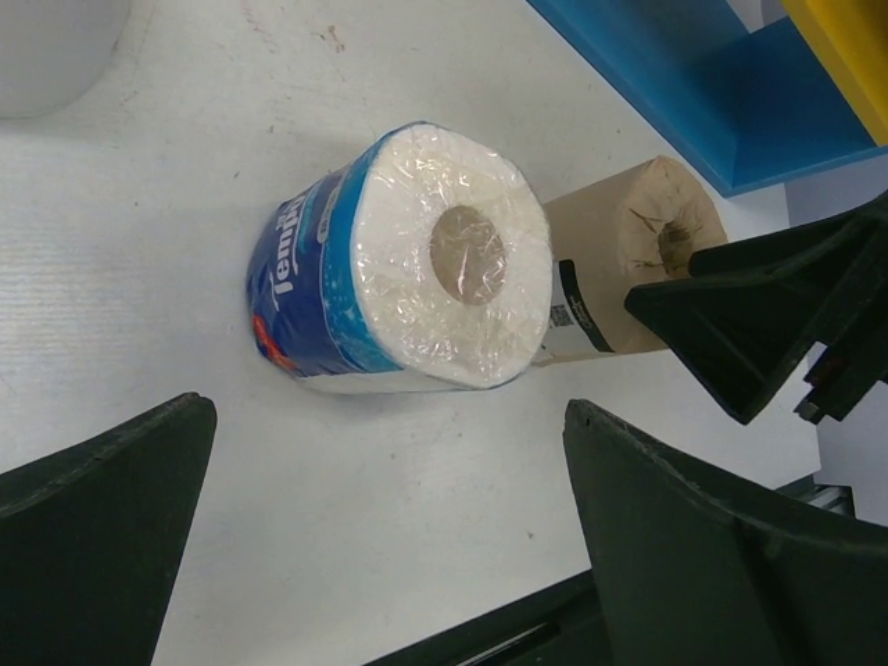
**Question:** To slide the brown-paper-wrapped roll at (632, 225) until it touches the blue-and-white plastic-wrapped paper towel roll at (398, 285), which way, right or left, must the brown-paper-wrapped roll at (632, 225) be pushed as seen in the image?
**Answer:** left

**Question:** Which direction, left or right as seen by the camera, moves the blue-and-white plastic-wrapped paper towel roll at (398, 285) horizontally farther from the brown-paper-wrapped roll at (632, 225)?
**Answer:** left

